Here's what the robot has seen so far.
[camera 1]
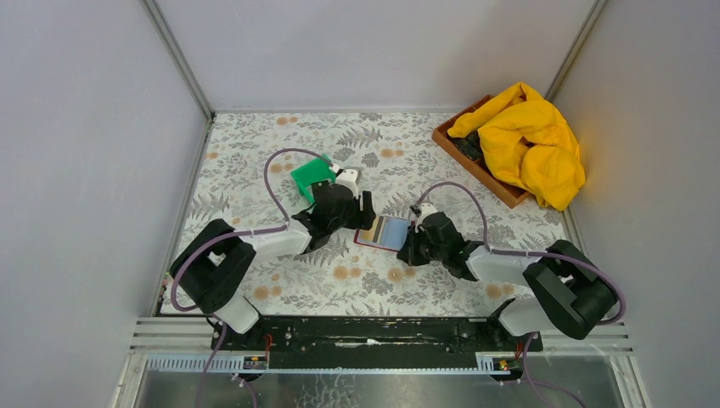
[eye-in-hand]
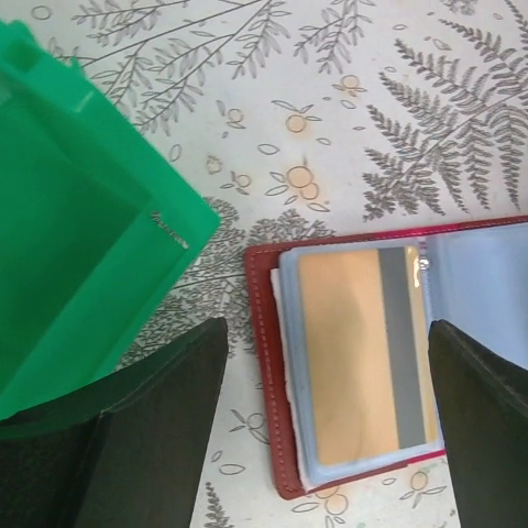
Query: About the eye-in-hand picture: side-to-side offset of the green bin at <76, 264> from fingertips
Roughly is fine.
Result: left: 4 inches
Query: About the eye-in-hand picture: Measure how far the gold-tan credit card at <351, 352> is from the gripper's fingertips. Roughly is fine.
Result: about 2 inches
